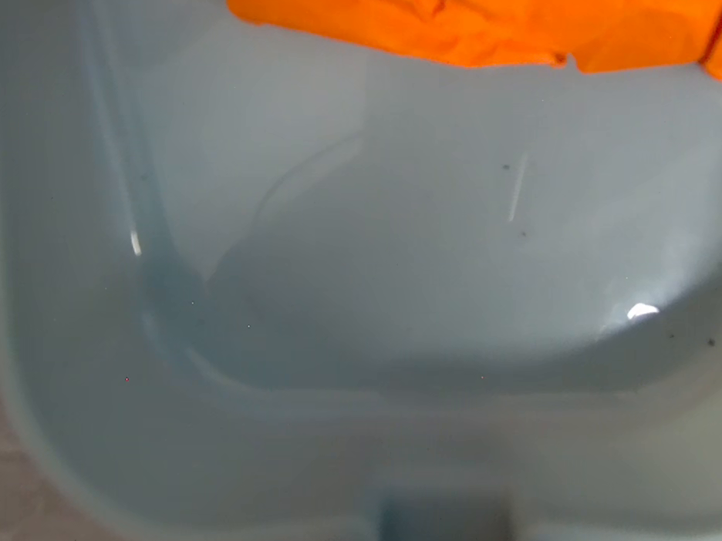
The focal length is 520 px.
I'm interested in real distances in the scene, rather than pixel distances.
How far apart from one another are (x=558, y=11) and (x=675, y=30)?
16mm

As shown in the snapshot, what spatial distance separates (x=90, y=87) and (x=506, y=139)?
0.222 feet

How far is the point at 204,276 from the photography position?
0.320 feet

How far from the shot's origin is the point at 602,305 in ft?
0.291

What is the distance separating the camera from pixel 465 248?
3.51 inches

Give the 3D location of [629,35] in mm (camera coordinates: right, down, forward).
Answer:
(35, -29, 61)

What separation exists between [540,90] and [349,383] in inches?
2.34

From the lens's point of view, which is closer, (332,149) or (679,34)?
(679,34)

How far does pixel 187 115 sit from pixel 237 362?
0.137 feet

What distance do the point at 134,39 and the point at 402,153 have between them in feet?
0.150

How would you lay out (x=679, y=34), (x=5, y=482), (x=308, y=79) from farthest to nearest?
(x=5, y=482) > (x=308, y=79) > (x=679, y=34)

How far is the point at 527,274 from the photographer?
0.089 m

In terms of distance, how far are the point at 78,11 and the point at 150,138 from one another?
0.81 inches

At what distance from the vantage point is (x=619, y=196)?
3.23 inches

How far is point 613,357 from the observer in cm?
9.1

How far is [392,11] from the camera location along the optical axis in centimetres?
6.6

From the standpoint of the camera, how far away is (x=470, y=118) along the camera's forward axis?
0.269 ft

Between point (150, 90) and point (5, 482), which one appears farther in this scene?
point (5, 482)

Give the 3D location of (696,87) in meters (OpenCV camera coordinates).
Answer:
(0.055, -0.028, 0.074)

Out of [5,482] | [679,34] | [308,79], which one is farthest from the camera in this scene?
[5,482]

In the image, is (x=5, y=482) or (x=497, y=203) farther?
(x=5, y=482)

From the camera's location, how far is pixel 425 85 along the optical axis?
81mm

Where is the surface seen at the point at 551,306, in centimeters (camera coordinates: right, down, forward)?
(3.4, 0.6, 9.0)
